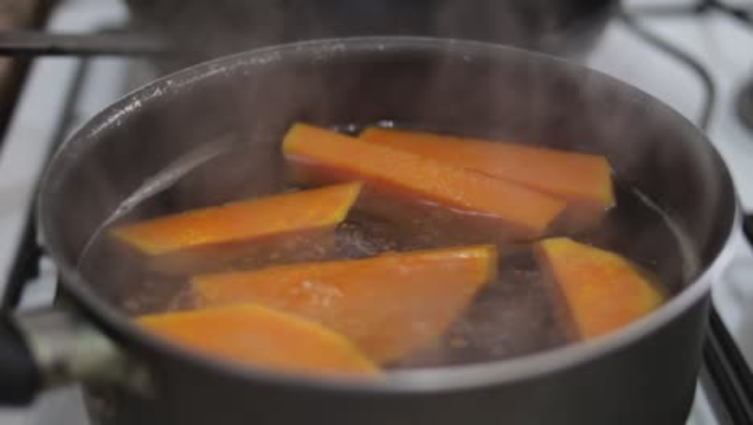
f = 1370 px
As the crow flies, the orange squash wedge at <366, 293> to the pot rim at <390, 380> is 79 millimetres.
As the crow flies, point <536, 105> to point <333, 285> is 135 millimetres.
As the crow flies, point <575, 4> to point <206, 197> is 204 millimetres.
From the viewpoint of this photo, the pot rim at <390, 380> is 356 millimetres away.
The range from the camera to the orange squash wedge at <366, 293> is 432 millimetres.
